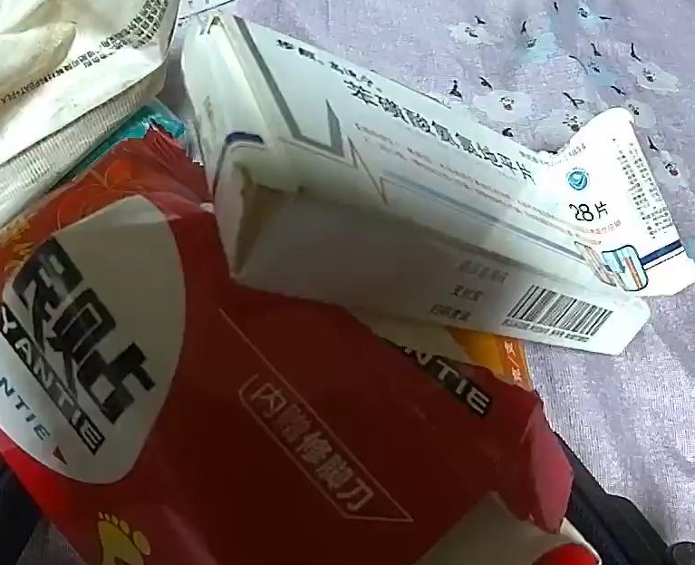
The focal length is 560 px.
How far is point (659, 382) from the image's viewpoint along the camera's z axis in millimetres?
129

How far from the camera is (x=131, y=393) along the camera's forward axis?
6.2 cm

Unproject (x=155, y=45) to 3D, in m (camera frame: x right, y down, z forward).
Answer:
(-0.044, -0.056, 0.116)

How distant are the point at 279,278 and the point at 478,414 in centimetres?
3.1

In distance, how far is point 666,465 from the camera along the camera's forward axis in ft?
0.384

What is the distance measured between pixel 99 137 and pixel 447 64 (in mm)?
126

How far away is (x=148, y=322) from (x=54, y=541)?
0.069 meters

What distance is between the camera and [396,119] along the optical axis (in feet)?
0.293

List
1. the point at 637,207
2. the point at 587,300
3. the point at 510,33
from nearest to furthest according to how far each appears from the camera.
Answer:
the point at 587,300, the point at 637,207, the point at 510,33

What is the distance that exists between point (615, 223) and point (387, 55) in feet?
0.344

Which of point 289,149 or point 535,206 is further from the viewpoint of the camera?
point 535,206

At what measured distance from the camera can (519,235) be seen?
0.092 meters

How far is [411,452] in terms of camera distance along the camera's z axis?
0.064 m

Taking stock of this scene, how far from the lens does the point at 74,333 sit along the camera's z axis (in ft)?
0.208

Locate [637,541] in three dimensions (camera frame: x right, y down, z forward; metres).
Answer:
(0.046, 0.040, 0.072)

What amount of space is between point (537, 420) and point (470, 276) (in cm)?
2.3

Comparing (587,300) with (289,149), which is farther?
(587,300)

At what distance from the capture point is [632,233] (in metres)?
0.121

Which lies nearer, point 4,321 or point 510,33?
point 4,321

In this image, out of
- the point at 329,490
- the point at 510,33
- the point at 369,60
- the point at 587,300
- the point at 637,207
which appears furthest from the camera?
the point at 510,33

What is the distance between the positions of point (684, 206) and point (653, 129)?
0.039m

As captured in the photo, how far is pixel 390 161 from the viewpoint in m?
0.077

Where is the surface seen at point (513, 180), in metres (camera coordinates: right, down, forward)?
(0.034, -0.021, 0.110)
